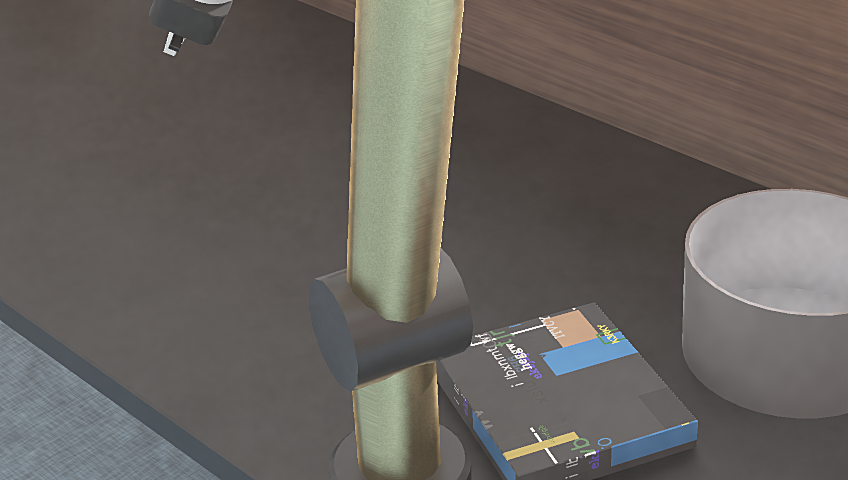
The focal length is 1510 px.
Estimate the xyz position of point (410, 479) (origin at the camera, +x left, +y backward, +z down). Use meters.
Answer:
(0.009, -1.007, 0.160)

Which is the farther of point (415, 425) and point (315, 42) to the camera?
point (315, 42)

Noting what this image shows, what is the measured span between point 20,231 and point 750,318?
26.32 inches

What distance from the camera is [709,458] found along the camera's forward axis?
3.517 ft

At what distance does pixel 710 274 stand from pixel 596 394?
0.173 metres

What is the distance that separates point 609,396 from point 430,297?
0.222m

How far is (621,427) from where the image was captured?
1065 millimetres

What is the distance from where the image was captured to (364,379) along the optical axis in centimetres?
93.6

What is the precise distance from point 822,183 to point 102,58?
0.778 meters

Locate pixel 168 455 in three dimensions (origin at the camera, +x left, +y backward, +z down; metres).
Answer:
(0.357, -2.106, 0.301)

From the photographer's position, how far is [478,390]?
110.6 cm

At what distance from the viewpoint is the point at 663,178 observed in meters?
1.395

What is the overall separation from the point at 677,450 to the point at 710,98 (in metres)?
0.536

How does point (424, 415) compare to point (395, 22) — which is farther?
point (424, 415)

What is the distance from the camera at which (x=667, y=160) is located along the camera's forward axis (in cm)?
142.2

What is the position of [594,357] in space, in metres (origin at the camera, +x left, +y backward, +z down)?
(-0.128, -1.133, 0.088)

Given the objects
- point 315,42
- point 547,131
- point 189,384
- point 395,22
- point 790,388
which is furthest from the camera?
point 315,42

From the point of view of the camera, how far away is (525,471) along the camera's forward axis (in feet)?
3.382

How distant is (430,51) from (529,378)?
39.3 cm

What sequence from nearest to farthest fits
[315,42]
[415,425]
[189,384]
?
[415,425], [189,384], [315,42]

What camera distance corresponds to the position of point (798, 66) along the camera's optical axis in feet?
4.655

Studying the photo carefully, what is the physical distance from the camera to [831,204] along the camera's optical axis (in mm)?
1183

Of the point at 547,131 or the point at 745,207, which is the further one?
the point at 547,131
